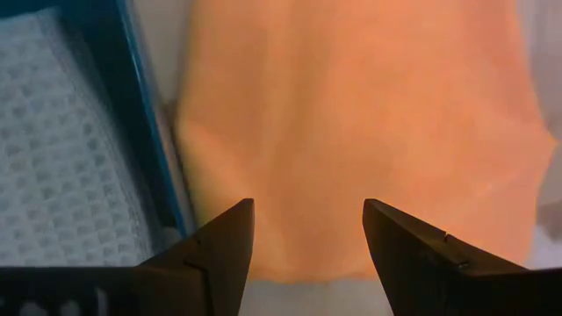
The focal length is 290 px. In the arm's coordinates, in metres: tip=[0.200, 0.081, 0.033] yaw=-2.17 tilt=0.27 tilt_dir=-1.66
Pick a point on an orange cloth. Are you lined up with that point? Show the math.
Orange cloth: pixel (357, 99)
Where the gripper would land: (281, 175)
Offset right in the image ≈ 0.046 m
Offset up in the image ≈ 0.040 m
Image right, in the arm's axes = (cos(yaw), sin(yaw)) = (cos(-2.17), sin(-2.17)) = (-0.564, -0.826)
Image up, in the arm's axes = (-sin(yaw), cos(yaw)) = (0.826, -0.564)
Move = offset right · image right + offset up · image up = 0.046 · (-0.564, -0.826) + 0.040 · (0.826, -0.564) = (0.007, -0.061) m
Target = tip + move = (0.200, 0.081) + (0.007, -0.061) = (0.207, 0.020) m
Distance to move = √(0.007² + (-0.061)²) = 0.061 m
Lined up (within 0.02 m)? 0.061 ≥ 0.02, so no
